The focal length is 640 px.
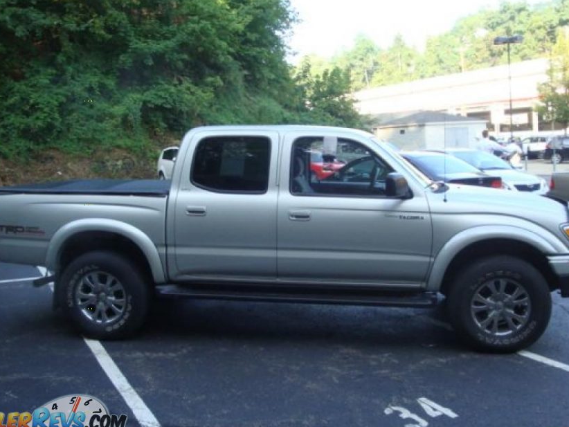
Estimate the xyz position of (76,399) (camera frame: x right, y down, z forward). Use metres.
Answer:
(-1.46, 1.31, 4.48)

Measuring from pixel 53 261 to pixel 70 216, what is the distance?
0.44m

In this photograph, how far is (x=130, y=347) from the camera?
5.67m

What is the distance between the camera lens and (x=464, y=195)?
18.3ft

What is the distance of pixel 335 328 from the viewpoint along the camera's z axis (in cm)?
628

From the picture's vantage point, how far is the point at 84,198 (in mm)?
5763

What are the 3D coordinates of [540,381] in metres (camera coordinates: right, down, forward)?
(1.94, 1.28, 4.86)

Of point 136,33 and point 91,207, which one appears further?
point 136,33

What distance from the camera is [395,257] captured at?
5.41m

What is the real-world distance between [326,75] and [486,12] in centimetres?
1537

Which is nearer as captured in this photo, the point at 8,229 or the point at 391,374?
the point at 391,374

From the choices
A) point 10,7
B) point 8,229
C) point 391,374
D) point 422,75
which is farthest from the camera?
point 422,75

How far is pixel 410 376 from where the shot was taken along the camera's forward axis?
4.99m

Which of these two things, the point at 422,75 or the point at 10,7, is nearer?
the point at 10,7

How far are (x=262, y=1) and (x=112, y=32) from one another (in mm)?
7006

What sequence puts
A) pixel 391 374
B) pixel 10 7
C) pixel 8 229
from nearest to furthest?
pixel 391 374
pixel 8 229
pixel 10 7

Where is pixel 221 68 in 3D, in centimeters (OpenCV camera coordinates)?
(-262, -605, 2659)

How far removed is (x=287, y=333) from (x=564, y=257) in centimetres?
256

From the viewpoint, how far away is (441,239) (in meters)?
5.36

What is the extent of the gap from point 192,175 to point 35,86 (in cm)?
1893

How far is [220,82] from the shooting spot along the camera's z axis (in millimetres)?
25285

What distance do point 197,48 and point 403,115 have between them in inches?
436

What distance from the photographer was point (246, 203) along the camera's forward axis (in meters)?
5.55
